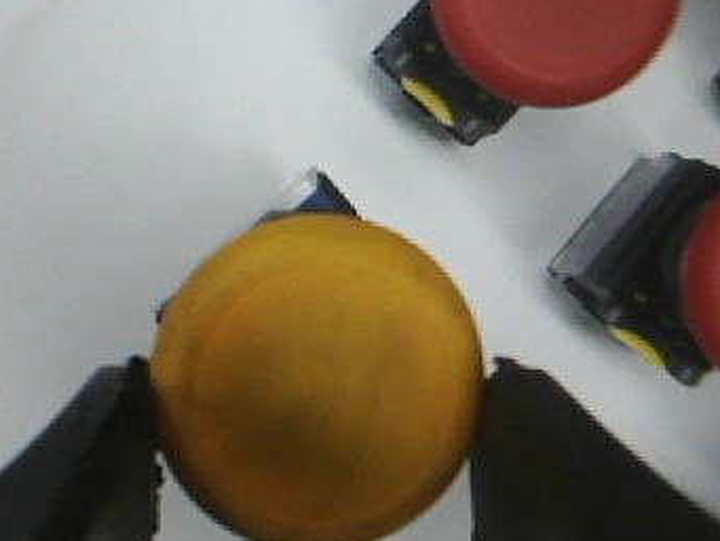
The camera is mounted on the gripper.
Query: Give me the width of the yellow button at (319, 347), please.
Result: Approximately 4 cm.
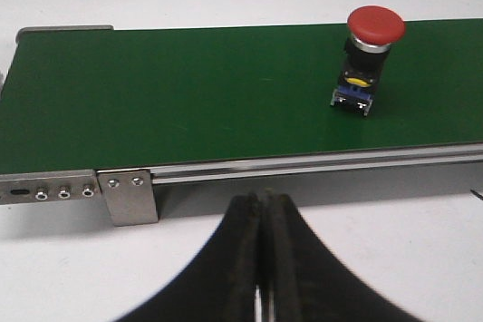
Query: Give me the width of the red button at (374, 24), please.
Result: Approximately 4 cm.
